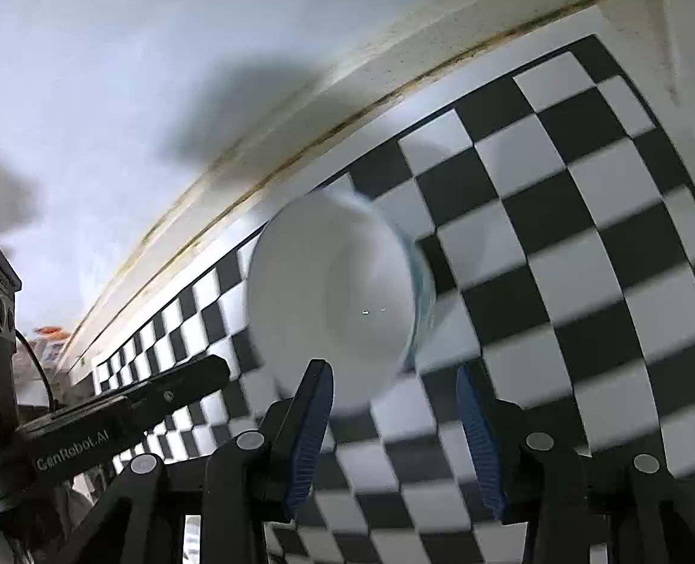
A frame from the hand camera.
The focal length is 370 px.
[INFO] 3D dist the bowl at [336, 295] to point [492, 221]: 0.113 m.
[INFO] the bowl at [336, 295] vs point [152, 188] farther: Point [152, 188].
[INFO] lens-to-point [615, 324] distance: 0.154 m.
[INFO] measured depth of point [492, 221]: 0.195 m.
